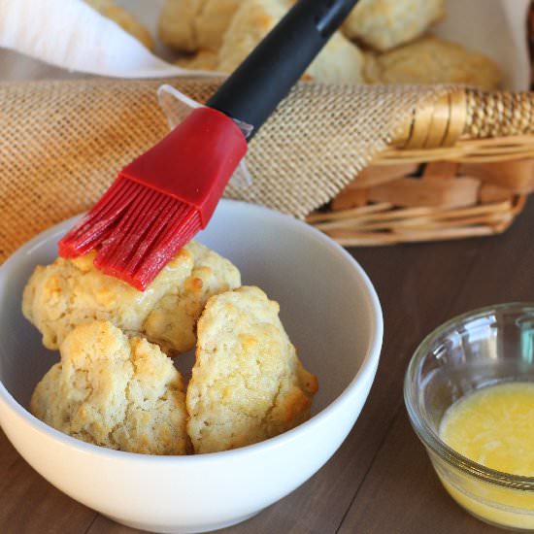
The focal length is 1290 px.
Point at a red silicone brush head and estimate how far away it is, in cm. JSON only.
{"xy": [160, 199], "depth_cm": 47.3}
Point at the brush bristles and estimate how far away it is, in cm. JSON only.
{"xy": [133, 232], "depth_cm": 46.2}
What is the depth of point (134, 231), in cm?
46.2
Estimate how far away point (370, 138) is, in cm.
55.2
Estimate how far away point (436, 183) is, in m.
0.586
